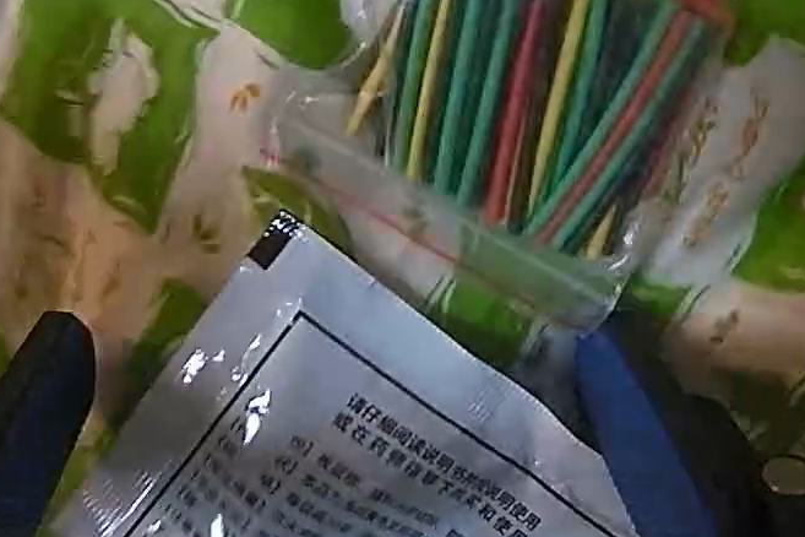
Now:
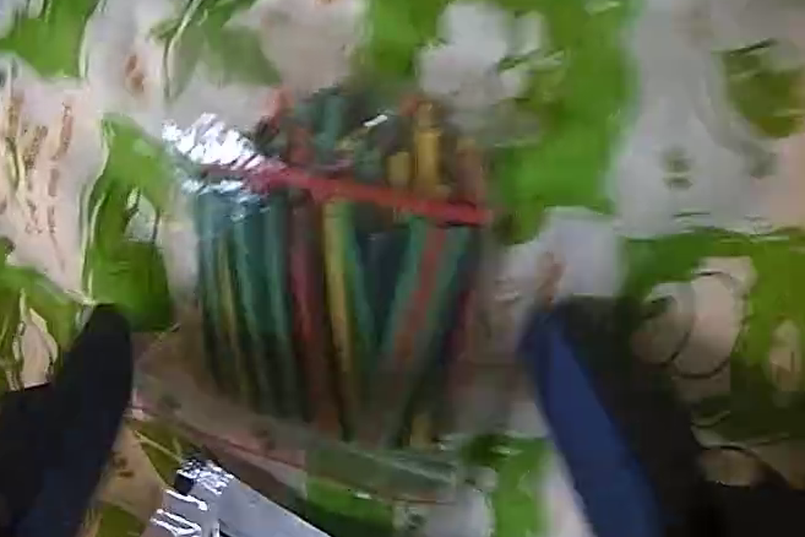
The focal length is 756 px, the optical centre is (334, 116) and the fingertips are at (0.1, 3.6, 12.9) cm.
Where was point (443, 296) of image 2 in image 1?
[665, 91]
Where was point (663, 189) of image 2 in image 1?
out of view
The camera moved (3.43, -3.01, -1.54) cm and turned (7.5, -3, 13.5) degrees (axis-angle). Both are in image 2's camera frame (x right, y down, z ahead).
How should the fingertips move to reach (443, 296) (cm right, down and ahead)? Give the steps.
Match in image 1: (665, 91)
Lens distortion: large, but it has little effect on this depth
Corrected for the turn = (665, 91) rotated by (-7.5, 3, -13.5) degrees = (708, 107)
Parallax in x = 708 - 443 = 265 px
Pixels from centre = 708 - 334 = 374 px
Depth = (focal length × move right - pixels from centre × move ahead) / parallax = (756 × 3.43 - 374 × (-1.54)) / 265 = (2593.08 - (-575.96)) / 265 = 3169.04 / 265 = 12.0 cm
Right of the camera = (x - centre x) × depth / focal length = (443 - 334) × 12.0 / 756 = 1.7 cm
Down from the camera = (y - centre y) × depth / focal length = (296 - 116) × 12.0 / 756 = 2.9 cm
From the fingertips = (right, down, depth) - fingertips = (1.7, 2.9, 12.0) - (0.1, 3.6, 12.9) = (1.6, -0.7, -0.9) cm
Would the fingertips close on that exact spot? yes
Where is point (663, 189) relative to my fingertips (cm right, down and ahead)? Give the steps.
Match in image 1: out of view, so can't triangulate
Depth ≈ 11.0 cm
Right of the camera ≈ 5.1 cm
Down from the camera ≈ 1.1 cm
From the fingertips = (right, down, depth) - fingertips = (5.1, 1.1, 11.0) - (0.1, 3.6, 12.9) = (5.0, -2.5, -1.9) cm
Would the fingertips close on that exact spot? no
